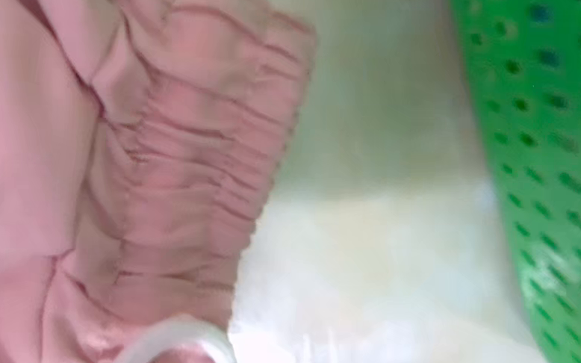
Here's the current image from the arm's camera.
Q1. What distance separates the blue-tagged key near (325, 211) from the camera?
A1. No blue-tagged key in this image.

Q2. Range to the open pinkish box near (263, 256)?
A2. Open pinkish box not visible.

Q3. depth from camera for the point at (492, 157)
A3. 13.8 cm.

Q4. Can you tell how far the point at (396, 42) is from the camera?
A4. 13.2 cm.

Q5. Estimate the camera's range to the waistband near (193, 155).
A5. 10.7 cm.

